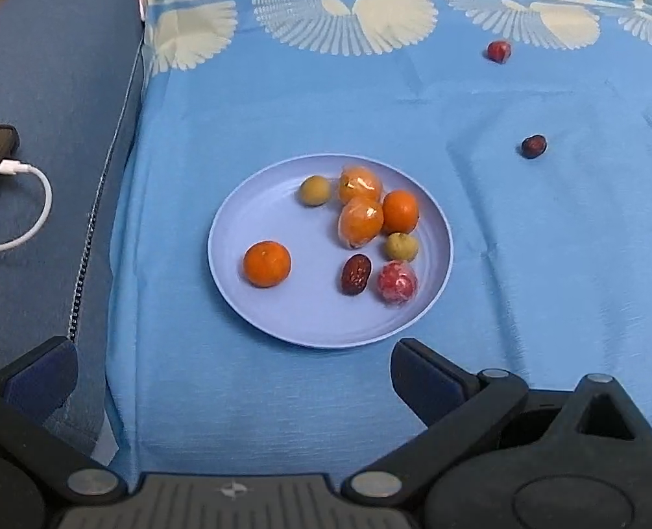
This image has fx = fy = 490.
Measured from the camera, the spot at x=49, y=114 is 33.3 centimeters away.
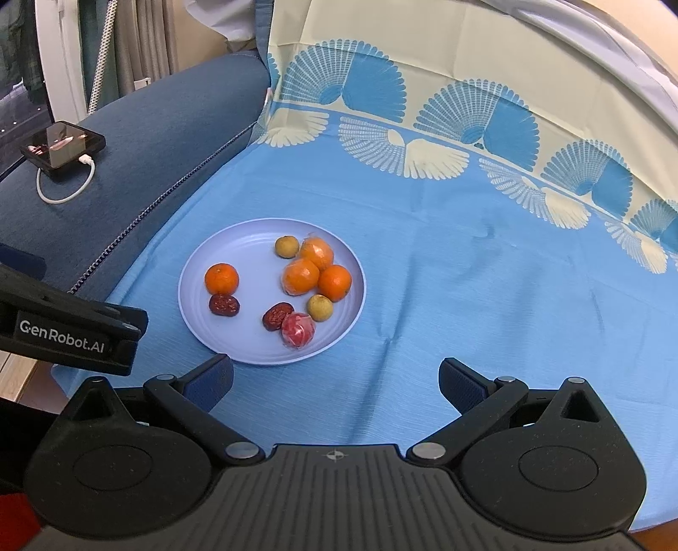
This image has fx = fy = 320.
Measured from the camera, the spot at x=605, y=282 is 39.5 centimeters away.
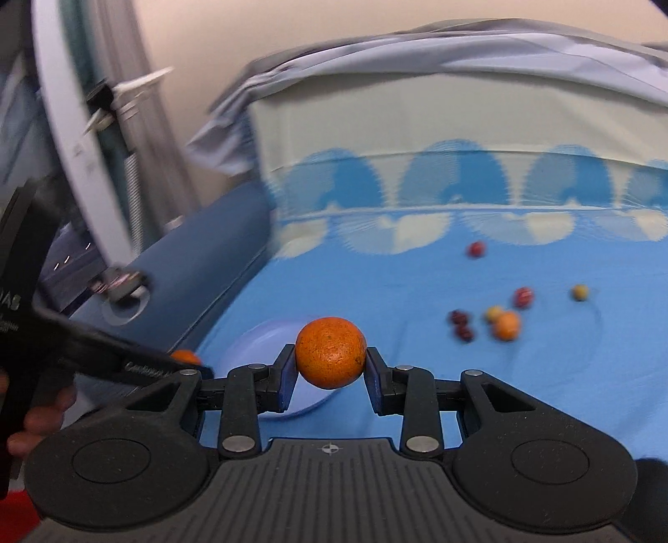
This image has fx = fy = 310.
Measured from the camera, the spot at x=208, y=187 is 113.2 centimeters away.
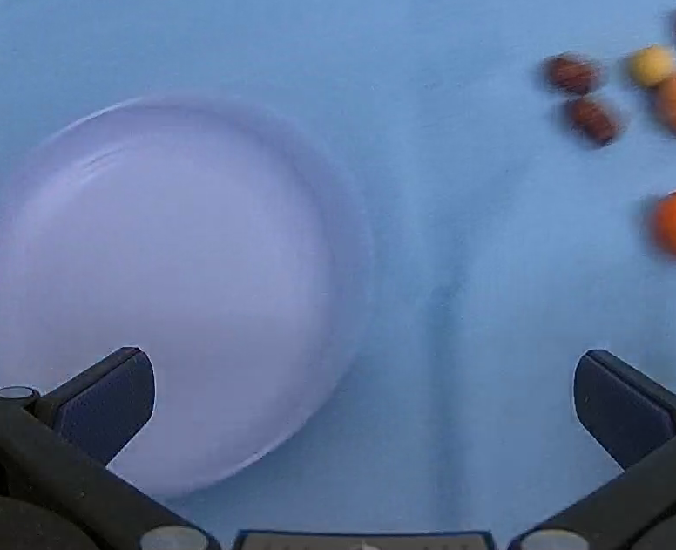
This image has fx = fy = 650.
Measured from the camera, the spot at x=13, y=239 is 31.6 centimeters away.
